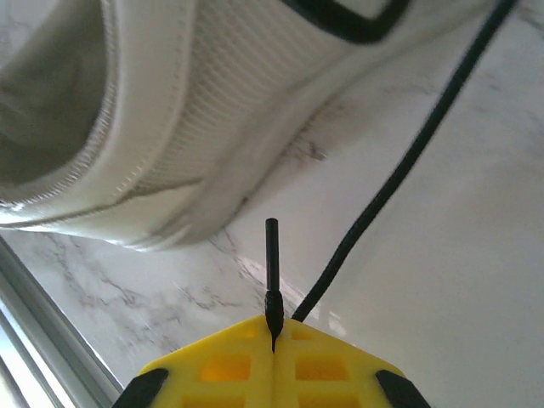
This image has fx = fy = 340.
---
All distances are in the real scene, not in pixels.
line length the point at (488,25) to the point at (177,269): 15cm
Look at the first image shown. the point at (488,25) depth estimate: 10cm
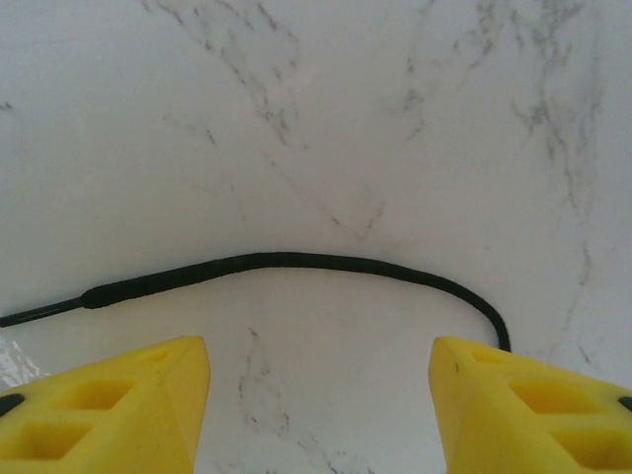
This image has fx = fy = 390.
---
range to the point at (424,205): 12cm
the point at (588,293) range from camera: 15cm
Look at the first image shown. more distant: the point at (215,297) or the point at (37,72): the point at (215,297)
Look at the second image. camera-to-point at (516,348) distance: 14cm
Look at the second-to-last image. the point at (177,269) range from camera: 16cm
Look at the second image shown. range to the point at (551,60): 12cm
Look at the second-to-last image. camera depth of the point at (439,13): 10cm
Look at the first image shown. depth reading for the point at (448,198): 10cm
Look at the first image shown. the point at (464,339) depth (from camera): 10cm
